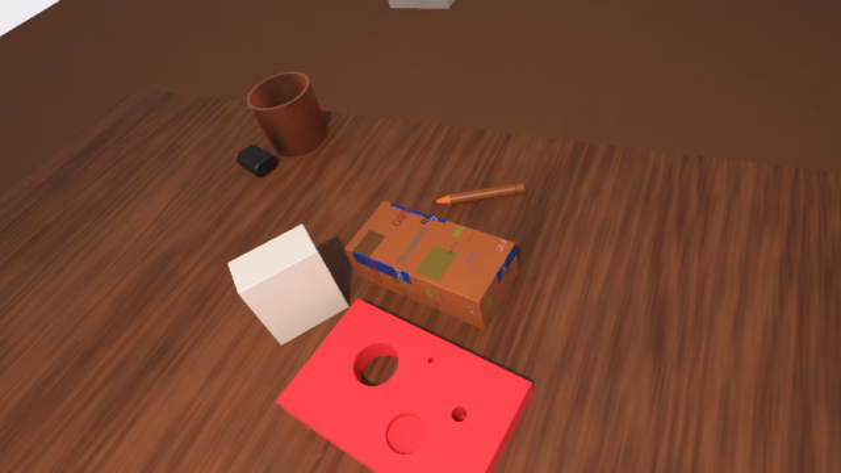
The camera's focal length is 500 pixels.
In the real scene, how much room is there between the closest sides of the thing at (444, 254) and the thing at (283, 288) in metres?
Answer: 0.021
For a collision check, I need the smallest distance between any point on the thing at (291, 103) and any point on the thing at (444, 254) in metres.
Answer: 0.190
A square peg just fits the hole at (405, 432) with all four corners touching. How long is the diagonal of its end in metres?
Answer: 0.029
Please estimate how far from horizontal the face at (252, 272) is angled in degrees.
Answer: 0
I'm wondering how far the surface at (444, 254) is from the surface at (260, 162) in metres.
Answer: 0.302
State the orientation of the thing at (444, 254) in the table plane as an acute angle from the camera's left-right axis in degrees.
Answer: 32
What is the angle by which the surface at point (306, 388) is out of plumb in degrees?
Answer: 90
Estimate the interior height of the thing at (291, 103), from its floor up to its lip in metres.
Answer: 0.068
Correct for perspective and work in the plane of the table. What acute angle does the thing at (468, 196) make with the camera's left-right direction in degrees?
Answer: 1
